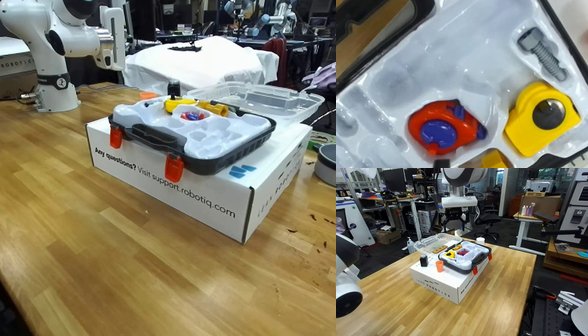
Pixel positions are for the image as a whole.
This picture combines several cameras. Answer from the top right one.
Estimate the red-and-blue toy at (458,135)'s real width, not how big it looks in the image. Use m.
0.059 metres
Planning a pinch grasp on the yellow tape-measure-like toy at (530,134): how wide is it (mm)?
64 millimetres
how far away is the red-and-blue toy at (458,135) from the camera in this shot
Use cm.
30.9 centimetres
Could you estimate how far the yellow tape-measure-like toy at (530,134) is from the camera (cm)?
29.7 centimetres
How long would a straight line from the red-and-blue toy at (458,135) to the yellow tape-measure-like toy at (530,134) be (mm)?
66 millimetres
